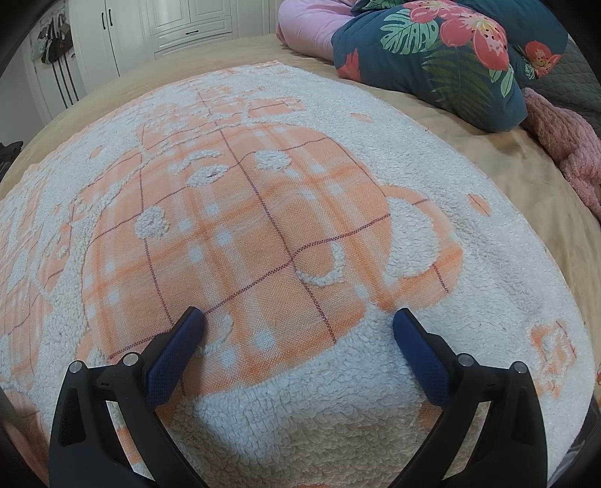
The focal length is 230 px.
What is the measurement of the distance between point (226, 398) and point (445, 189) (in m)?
0.180

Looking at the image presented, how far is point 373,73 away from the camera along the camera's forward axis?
26.6 cm

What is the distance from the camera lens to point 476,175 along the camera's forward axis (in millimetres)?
152

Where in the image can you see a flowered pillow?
[443, 64]

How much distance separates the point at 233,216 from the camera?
12.2 cm

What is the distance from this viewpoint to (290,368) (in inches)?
3.18

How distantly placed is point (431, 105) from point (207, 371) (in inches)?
15.61

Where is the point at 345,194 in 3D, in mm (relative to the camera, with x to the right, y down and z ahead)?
(27, -30, 131)

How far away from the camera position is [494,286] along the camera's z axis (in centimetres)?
9.6

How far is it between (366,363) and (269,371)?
38 mm

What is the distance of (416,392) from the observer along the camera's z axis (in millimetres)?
73

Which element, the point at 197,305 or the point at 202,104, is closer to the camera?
the point at 197,305

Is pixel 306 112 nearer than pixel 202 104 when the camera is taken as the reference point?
Yes

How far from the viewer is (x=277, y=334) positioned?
0.291 ft

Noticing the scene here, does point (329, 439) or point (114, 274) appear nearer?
point (329, 439)

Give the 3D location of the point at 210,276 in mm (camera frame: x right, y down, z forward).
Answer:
(-41, 14, 102)

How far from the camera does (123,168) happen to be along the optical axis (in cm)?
15.1

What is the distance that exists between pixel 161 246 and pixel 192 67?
0.605 meters
